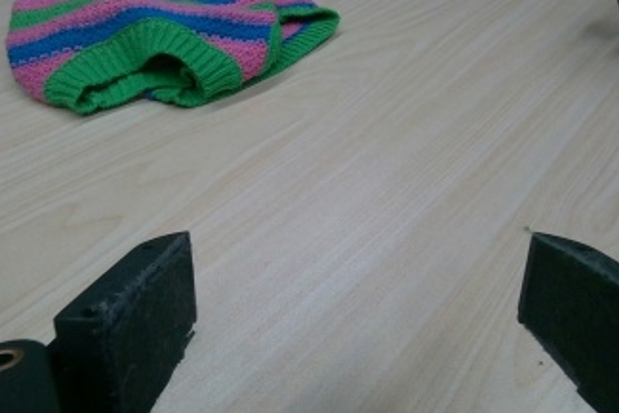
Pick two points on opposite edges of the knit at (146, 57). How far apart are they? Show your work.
Physical size ≈ 16.8 cm
Opposite edges: (8, 57), (299, 57)
Size in the image = 299 − 8 = 291 px
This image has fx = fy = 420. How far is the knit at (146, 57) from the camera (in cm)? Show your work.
Depth = focal length × physical size / size in the image = 420 × 16.8 / 291 = 24.2 cm
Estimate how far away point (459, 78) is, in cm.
27.1
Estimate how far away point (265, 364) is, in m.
0.147
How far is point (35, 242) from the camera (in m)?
0.174
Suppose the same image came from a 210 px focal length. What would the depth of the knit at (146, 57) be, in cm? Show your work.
Depth = focal length × physical size / size in the image = 210 × 16.8 / 291 = 12.1 cm
